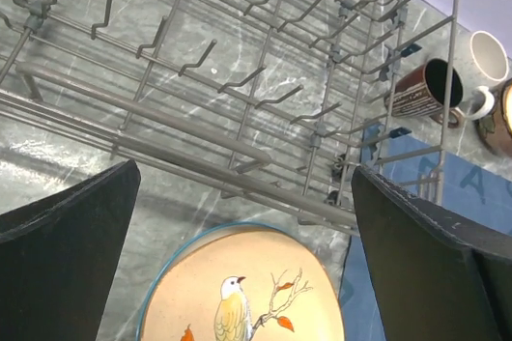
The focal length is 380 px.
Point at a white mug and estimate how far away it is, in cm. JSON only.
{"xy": [479, 56], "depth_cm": 55.8}
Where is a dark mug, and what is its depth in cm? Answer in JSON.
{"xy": [419, 91], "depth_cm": 46.2}
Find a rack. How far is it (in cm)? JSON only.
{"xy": [252, 104], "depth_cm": 44.7}
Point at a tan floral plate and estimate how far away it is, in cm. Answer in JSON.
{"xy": [245, 291], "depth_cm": 36.9}
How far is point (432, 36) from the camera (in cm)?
62.0
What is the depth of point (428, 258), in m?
0.08
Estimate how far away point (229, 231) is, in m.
0.37
